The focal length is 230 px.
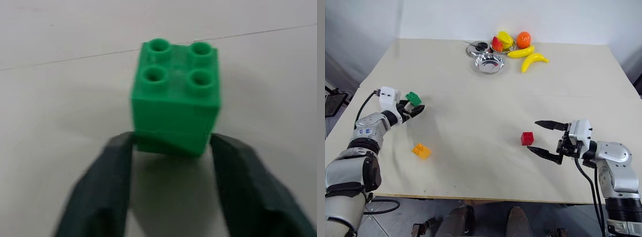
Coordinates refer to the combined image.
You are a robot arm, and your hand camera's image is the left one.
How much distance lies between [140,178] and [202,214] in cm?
2.8

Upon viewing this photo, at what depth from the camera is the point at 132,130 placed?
0.343 feet

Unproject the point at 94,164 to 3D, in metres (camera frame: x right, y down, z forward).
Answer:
(-0.021, 0.015, 0.073)

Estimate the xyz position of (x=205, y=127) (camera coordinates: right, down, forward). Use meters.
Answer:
(0.018, 0.003, 0.089)

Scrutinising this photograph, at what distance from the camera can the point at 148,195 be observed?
92 millimetres

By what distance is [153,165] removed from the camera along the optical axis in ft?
0.315

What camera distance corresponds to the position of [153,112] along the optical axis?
0.085m

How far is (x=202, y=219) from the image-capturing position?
8.7cm

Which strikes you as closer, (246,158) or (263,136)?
(246,158)

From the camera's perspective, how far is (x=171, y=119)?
0.287 feet

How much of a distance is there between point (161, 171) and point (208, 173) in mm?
20

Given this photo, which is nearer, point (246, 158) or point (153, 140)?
point (246, 158)

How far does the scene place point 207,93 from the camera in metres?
0.080

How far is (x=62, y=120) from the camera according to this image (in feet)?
0.379

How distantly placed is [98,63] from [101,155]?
0.273 feet

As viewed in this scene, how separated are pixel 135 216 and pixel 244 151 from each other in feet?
0.160

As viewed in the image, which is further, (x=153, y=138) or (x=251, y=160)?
(x=153, y=138)
